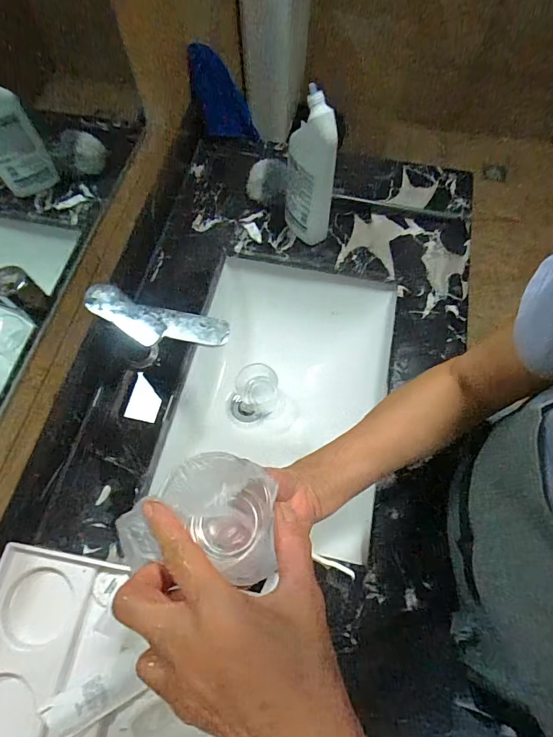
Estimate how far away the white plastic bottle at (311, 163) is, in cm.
62.3
